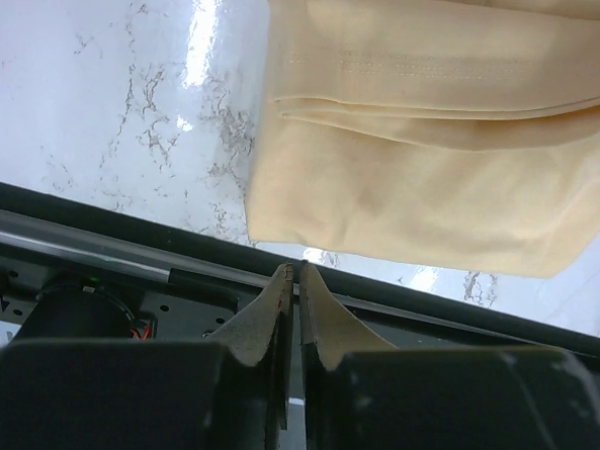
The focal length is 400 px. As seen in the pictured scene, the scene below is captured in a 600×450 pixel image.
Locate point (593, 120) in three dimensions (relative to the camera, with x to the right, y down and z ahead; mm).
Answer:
(130, -46, 174)

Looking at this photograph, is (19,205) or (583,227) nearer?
(583,227)

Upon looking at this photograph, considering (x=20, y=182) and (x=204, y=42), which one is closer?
(x=204, y=42)

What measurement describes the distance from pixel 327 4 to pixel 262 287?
19.0cm

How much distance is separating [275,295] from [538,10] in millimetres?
169

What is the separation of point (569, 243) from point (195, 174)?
22.5 cm

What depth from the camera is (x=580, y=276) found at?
0.898 ft

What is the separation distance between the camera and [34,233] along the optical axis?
25.5 centimetres

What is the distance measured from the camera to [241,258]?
26.9cm

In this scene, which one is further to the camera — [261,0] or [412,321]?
[412,321]

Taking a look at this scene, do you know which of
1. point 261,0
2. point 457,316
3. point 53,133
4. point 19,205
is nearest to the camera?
point 261,0

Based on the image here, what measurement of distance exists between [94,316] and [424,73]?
0.235 meters

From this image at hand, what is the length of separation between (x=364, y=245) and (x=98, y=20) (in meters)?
0.170

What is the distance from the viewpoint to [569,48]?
167 mm

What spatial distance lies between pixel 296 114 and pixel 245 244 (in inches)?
4.49

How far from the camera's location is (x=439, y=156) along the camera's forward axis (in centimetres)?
19.7

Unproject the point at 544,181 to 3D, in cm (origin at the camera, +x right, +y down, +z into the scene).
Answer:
(12.6, -2.2, 20.3)

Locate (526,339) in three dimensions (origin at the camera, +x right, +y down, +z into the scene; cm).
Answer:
(18.5, 9.4, 32.2)

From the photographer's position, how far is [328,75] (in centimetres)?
16.1

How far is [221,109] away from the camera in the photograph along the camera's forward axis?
0.674 ft

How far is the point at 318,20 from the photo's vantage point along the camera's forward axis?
0.162m

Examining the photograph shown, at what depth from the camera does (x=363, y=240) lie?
0.708 feet

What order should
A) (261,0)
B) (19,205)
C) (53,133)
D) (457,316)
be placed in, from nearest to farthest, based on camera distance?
(261,0) < (53,133) < (19,205) < (457,316)
